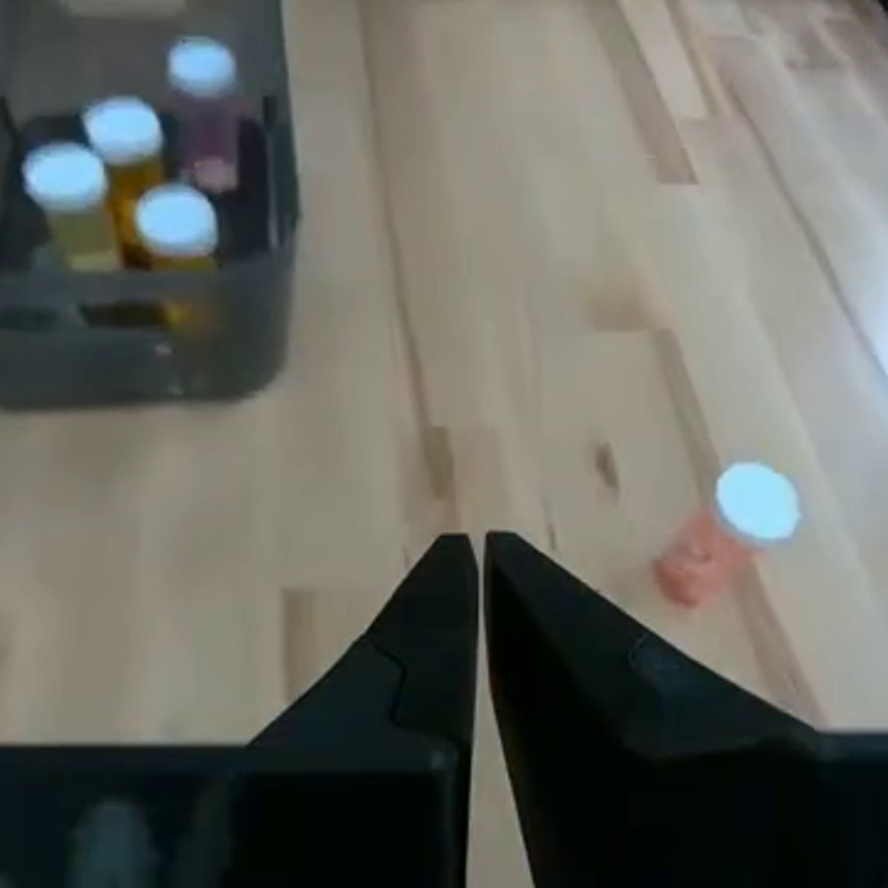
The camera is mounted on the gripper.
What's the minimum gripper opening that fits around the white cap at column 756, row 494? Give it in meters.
Probably around 0.027 m.
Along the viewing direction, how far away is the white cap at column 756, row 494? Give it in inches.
9.6 in from the camera.
